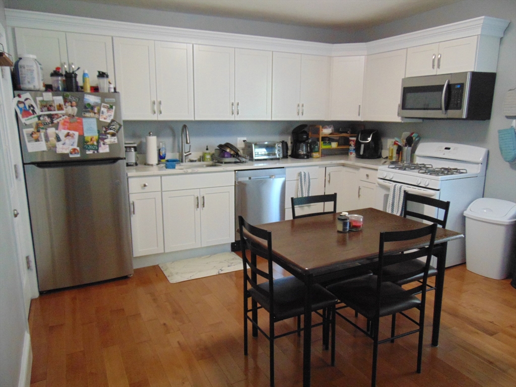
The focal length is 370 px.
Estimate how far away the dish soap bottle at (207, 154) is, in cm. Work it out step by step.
Edge pixels: (206, 145), (206, 161)
Actual span ≈ 18.4 cm
Span in pixels = 161 − 145 = 16 px
Depth = focal length × actual span / span in pixels = 370 × 18.4 / 16 = 425.5 cm
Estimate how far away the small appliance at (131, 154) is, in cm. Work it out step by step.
Edge pixels: (130, 142), (131, 165)
Actual span ≈ 24.0 cm
Span in pixels = √((131 − 130)² + (165 − 142)²) = 23 px
Depth = focal length × actual span / span in pixels = 370 × 24.0 / 23 = 386.1 cm
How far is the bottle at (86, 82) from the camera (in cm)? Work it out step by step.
Edge pixels: (85, 69), (87, 92)
Actual span ≈ 18.3 cm
Span in pixels = √((87 − 85)² + (92 − 69)²) = 23 px
Depth = focal length × actual span / span in pixels = 370 × 18.3 / 23 = 294.4 cm
